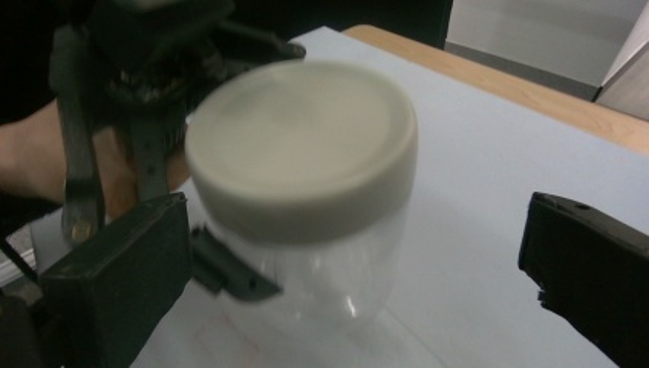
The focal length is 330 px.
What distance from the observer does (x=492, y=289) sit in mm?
244

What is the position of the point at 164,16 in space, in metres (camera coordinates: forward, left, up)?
(0.106, 0.051, 0.054)

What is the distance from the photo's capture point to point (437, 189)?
31.5 cm

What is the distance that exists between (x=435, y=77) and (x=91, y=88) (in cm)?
42.5

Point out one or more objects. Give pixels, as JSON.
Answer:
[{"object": "jar", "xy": [306, 190]}]

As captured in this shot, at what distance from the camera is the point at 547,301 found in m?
0.08

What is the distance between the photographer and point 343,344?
0.23m

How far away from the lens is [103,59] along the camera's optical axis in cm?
12.4

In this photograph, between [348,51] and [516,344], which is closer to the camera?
[516,344]

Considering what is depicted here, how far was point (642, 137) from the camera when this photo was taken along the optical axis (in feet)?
1.21

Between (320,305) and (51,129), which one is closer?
(51,129)

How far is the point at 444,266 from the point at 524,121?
222mm

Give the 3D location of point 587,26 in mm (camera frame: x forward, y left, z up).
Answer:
(1415, -1126, 670)

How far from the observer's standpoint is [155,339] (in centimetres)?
23.5

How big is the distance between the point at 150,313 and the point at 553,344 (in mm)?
249

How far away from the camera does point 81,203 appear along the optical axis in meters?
0.11

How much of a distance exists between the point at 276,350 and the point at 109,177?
0.509ft

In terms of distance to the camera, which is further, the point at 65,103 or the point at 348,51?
the point at 348,51
